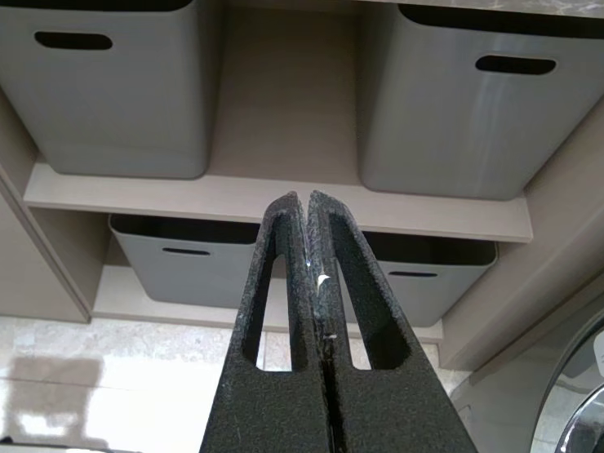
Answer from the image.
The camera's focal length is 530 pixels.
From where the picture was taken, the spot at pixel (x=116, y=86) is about 22.9 inches away.
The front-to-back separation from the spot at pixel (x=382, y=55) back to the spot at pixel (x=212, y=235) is 11.0 inches.
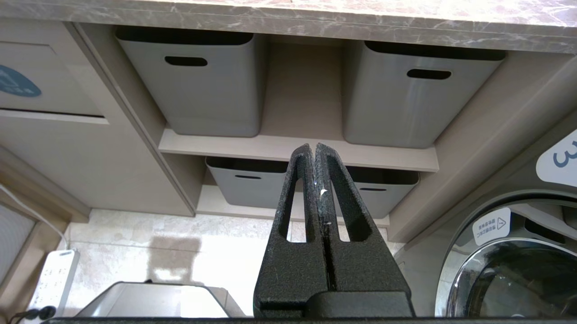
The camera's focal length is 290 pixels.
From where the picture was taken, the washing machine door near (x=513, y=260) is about 20.3 inches away.
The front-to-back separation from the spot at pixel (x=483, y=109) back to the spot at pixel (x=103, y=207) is 21.4 inches.
